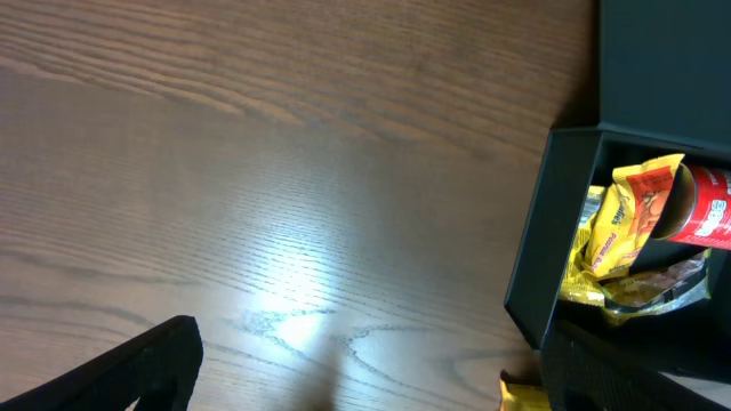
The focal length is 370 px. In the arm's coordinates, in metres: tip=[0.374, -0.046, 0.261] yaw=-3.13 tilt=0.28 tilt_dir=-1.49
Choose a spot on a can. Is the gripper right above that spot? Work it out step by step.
Can: pixel (693, 223)
Where the gripper would land: (371, 192)
Error right in the image ~ 0.251 m
Error up in the image ~ -0.009 m
Image right, in the arm's axes = (cos(yaw), sin(yaw)) = (cos(-3.13), sin(-3.13)) = (-1.000, -0.012)
Image up, in the arm's axes = (-sin(yaw), cos(yaw)) = (0.012, -1.000)
Move = error right * image right + error up * image up = 0.251 * (-1.000, -0.012) + (-0.009) * (0.012, -1.000) = (-0.251, 0.006) m
New position = tip + move = (0.374, -0.046) + (-0.251, 0.006) = (0.123, -0.040) m
Distance to move = sqrt((-0.251)**2 + 0.006**2) = 0.251 m
Lined up (within 0.02 m)? 0.251 >= 0.02, so no
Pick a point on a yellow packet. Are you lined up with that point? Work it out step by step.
Yellow packet: pixel (635, 198)
Where the gripper would land: (371, 192)
Error right in the image ~ 0.211 m
Error up in the image ~ 0.008 m
Image right, in the arm's axes = (cos(yaw), sin(yaw)) = (cos(-3.13), sin(-3.13)) = (-1.000, -0.012)
Image up, in the arm's axes = (-sin(yaw), cos(yaw)) = (0.012, -1.000)
Move = error right * image right + error up * image up = 0.211 * (-1.000, -0.012) + 0.008 * (0.012, -1.000) = (-0.211, -0.011) m
New position = tip + move = (0.374, -0.046) + (-0.211, -0.011) = (0.163, -0.057) m
Distance to move = sqrt((-0.211)**2 + (-0.011)**2) = 0.211 m
Lined up (within 0.02 m)? 0.211 >= 0.02, so no
